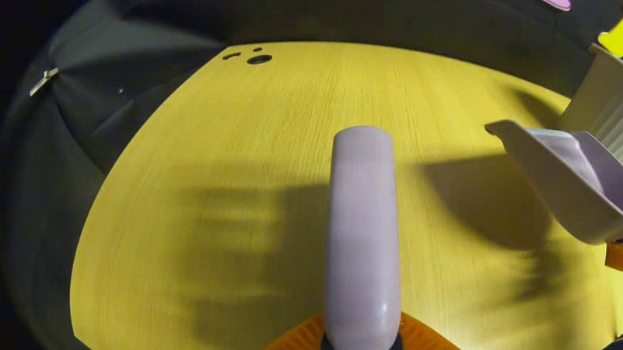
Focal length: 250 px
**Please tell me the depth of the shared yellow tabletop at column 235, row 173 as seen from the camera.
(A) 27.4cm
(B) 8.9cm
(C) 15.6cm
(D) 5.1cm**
A

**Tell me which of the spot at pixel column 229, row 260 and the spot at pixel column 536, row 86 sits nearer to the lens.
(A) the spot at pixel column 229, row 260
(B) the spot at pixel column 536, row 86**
A

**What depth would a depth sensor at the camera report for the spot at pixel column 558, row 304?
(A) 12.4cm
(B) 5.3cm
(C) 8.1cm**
A

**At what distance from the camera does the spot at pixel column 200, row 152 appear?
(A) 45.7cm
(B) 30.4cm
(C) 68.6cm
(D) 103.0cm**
B

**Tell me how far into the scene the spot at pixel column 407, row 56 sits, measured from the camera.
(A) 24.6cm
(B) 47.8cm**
B

